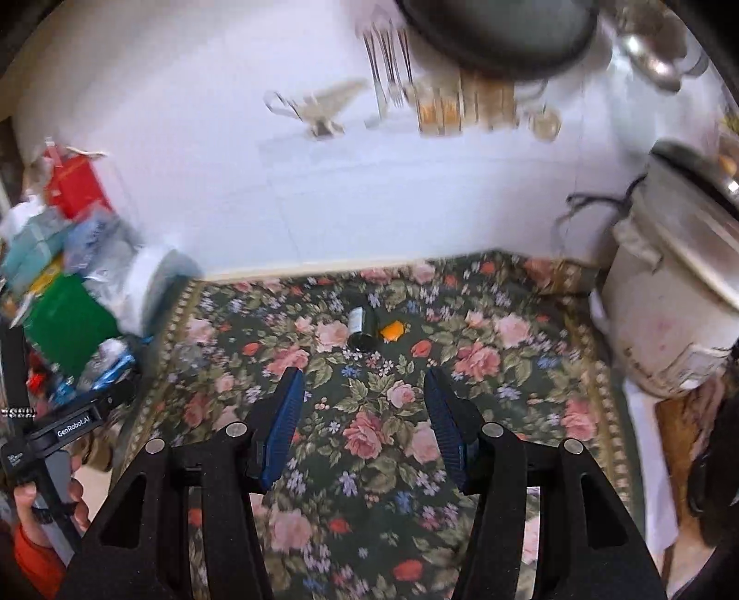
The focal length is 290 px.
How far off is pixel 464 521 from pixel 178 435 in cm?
38.5

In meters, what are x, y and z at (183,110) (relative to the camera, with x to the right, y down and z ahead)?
(-0.265, -0.291, 0.286)

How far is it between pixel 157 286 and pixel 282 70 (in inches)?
15.21

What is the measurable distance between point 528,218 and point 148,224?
699mm

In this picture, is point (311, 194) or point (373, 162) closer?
point (373, 162)

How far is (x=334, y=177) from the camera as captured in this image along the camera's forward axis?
0.360 metres

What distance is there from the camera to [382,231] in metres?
0.413

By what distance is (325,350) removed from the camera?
38.6 centimetres

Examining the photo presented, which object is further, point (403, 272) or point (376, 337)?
point (403, 272)

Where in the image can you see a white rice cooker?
[670,300]

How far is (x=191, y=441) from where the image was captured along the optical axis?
1.018 feet

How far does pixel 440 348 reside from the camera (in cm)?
35.2

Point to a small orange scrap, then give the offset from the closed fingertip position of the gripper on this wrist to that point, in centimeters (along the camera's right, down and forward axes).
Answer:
(391, 331), offset (4.1, 0.0, 25.7)

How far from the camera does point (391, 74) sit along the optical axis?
246 mm

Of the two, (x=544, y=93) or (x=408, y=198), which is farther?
(x=408, y=198)

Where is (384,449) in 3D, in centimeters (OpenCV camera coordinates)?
(2.4, 15.6, 27.7)

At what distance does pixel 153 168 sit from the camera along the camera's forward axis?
362 mm

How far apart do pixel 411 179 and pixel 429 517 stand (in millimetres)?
396

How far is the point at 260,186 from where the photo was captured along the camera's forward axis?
0.382 m
